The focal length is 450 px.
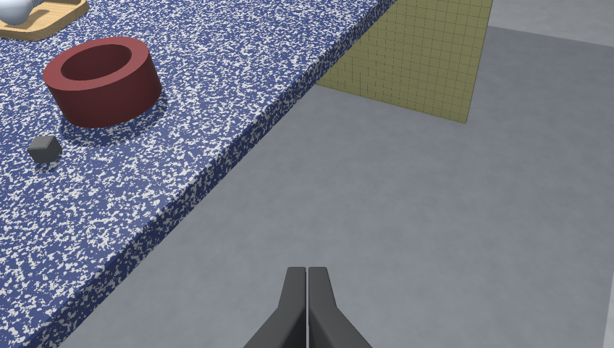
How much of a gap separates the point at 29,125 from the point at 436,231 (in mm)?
1158

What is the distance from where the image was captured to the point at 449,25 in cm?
151.6

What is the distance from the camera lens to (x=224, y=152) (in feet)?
1.442

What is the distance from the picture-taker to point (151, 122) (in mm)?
481

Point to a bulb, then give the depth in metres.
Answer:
(17, 10), 0.659 metres

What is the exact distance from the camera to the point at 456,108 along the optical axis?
171.1 cm

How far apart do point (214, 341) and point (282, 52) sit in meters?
0.883

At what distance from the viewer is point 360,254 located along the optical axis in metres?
1.343

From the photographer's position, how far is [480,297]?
3.975ft

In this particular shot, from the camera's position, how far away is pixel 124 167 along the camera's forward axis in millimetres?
433

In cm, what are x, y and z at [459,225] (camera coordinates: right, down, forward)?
(47.5, 16.1, 138.9)

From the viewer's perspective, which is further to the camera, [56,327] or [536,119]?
[536,119]

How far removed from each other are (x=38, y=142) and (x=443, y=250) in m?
1.145

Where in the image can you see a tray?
(45, 19)

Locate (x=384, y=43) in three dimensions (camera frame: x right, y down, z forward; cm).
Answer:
(29.3, -49.4, 169.5)

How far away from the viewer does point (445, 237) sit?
136.2 centimetres

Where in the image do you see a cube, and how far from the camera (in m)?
[44, 148], 0.433 m

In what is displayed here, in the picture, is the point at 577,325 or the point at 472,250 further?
the point at 472,250

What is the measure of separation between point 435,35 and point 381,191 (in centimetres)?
58.4
